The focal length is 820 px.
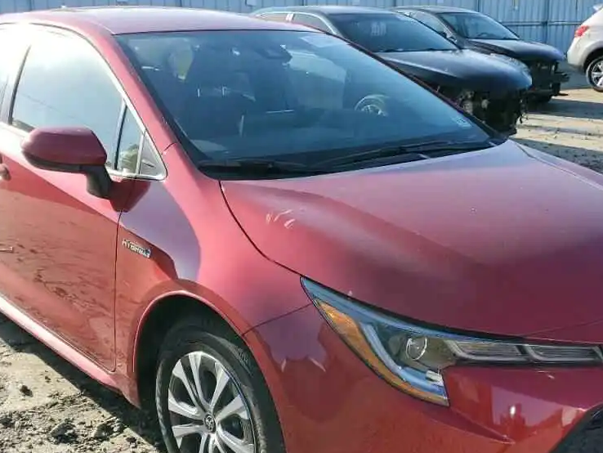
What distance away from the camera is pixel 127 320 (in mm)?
2819

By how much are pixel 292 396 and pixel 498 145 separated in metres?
1.66

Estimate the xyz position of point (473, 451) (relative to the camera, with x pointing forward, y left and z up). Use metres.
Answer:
(2.02, -0.43, -0.56)

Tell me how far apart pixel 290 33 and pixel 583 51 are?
13.3 m

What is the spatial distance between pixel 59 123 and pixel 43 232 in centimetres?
44

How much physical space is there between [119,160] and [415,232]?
3.77ft

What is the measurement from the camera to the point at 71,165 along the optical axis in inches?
110

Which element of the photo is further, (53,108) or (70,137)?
(53,108)

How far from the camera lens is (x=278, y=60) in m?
3.53

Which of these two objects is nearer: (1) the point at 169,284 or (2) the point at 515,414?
(2) the point at 515,414

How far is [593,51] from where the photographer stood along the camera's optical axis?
15.6 m

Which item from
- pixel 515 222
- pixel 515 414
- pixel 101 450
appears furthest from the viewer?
pixel 101 450

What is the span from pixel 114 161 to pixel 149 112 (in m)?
0.21

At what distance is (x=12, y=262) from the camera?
355 centimetres

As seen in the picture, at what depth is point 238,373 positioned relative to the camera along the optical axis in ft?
7.79

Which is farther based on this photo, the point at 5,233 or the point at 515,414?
the point at 5,233

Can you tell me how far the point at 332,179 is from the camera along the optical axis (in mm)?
2754

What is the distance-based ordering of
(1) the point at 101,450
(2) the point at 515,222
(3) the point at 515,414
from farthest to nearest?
(1) the point at 101,450 → (2) the point at 515,222 → (3) the point at 515,414

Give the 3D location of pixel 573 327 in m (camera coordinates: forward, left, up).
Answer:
(2.13, -0.70, -0.26)

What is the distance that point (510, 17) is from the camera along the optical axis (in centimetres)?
2288

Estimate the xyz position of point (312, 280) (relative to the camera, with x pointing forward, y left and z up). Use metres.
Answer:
(2.24, -0.03, -0.15)

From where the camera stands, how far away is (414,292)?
7.07ft

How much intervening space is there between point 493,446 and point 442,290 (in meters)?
0.41
